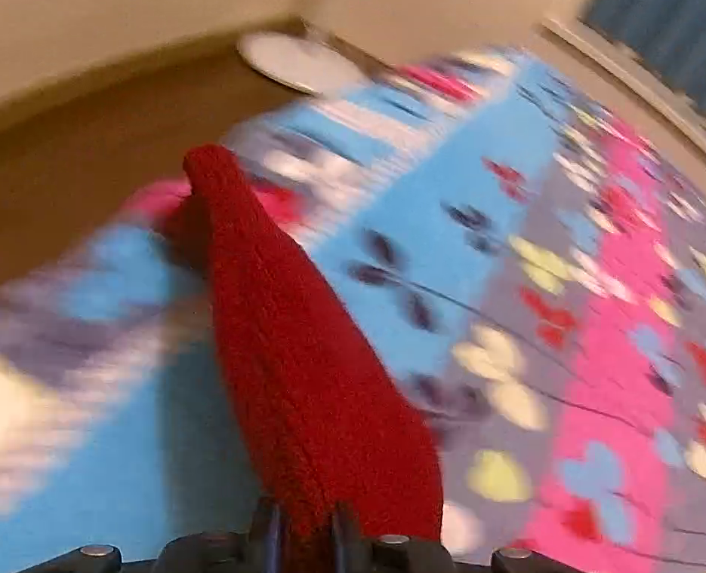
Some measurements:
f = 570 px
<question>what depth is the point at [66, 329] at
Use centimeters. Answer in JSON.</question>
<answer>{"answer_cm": 24.2}</answer>
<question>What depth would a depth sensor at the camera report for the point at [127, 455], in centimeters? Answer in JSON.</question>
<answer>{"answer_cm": 21.4}</answer>
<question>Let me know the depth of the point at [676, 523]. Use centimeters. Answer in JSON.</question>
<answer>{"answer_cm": 34.5}</answer>
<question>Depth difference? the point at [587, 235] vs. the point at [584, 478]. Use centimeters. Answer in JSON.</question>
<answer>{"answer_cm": 24.3}</answer>
